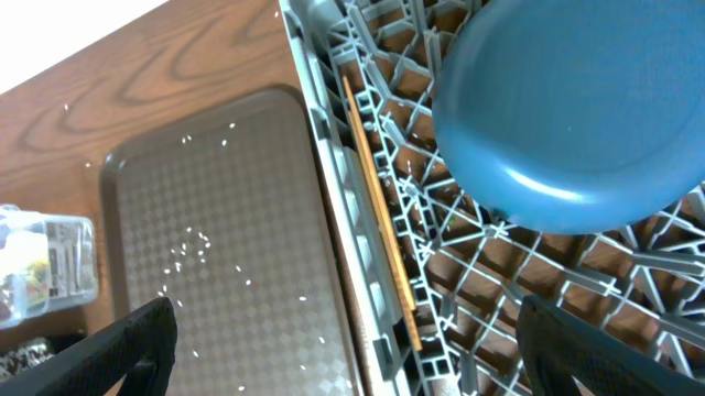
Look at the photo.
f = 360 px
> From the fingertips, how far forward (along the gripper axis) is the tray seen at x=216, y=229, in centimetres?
29.3
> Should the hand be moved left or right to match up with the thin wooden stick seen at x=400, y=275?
right
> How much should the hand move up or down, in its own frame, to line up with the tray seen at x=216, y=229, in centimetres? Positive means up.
-13.9
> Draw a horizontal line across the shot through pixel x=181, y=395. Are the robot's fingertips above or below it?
above
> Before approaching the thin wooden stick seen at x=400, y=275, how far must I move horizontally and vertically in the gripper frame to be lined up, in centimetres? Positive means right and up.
(4.5, -13.0)
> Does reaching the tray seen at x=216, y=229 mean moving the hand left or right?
left
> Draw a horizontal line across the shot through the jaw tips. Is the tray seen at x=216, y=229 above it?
yes
